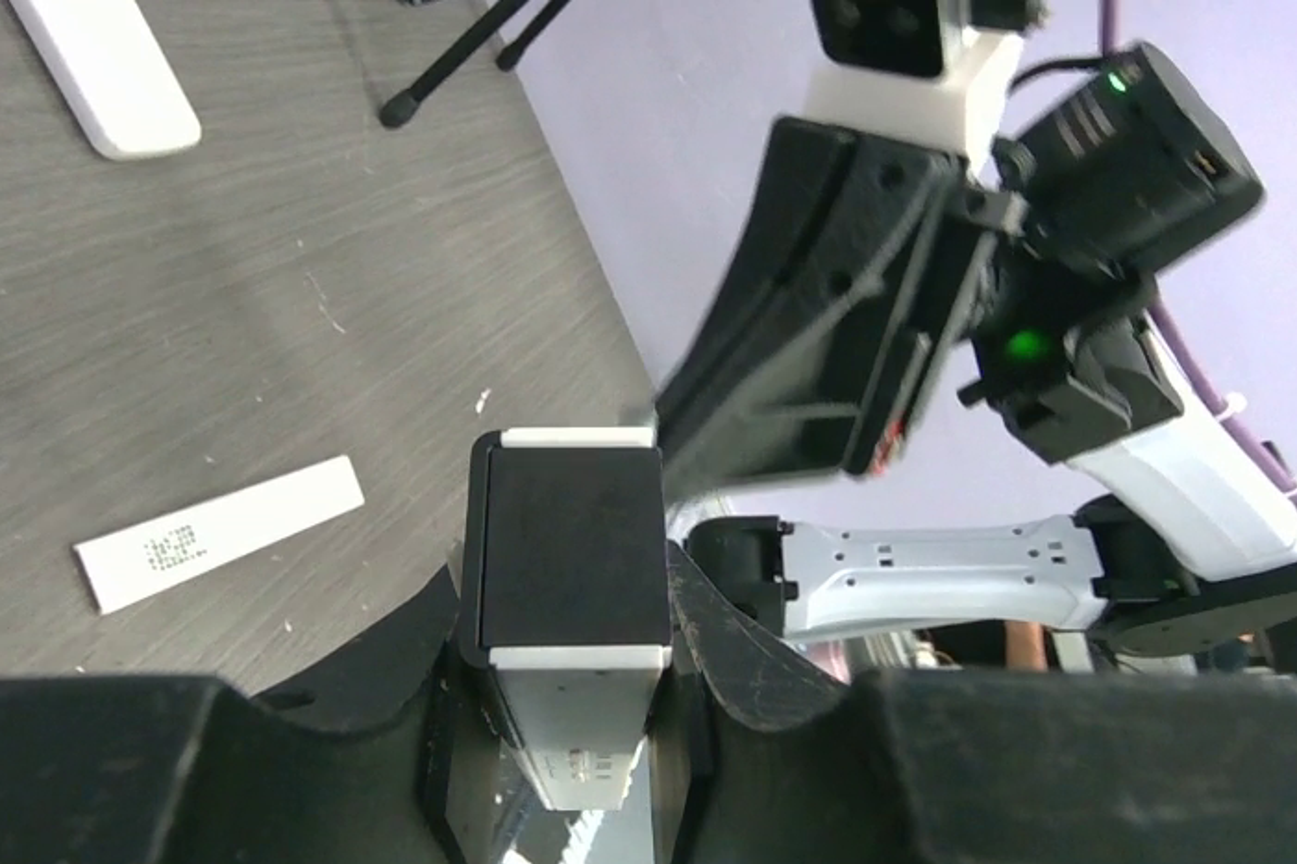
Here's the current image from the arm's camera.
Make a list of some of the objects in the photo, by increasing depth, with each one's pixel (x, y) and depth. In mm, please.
- white rectangular block: [132, 565], 318 mm
- white rectangular block: [104, 58], 351 mm

